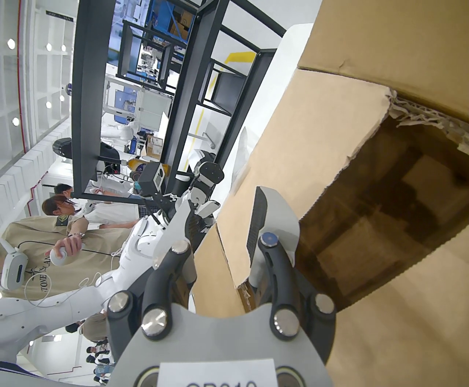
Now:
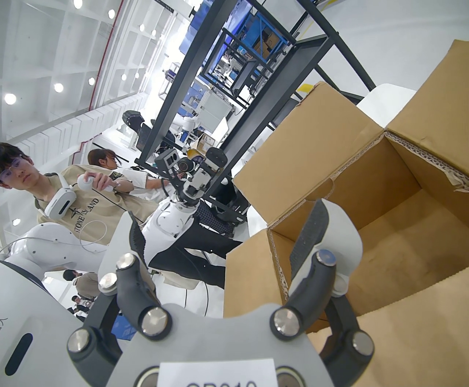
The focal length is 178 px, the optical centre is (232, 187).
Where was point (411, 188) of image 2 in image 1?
hidden
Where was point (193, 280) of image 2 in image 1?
hidden
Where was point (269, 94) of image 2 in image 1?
[189, 73]
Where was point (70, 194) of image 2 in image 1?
[20, 257]
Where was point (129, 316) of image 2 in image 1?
on the gripper
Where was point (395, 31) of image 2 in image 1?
out of view
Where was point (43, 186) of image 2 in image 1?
out of view
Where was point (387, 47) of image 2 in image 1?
out of view
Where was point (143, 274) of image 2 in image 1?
on the gripper
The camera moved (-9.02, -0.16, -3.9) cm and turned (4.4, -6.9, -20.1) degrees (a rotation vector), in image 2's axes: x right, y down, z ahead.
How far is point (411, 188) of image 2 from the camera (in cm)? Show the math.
Same point in image 1: hidden, so can't triangulate
Depth by eye ≈ 27.9 cm
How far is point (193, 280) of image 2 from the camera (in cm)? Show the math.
Same point in image 1: hidden, so can't triangulate
Depth by eye ≈ 127.7 cm
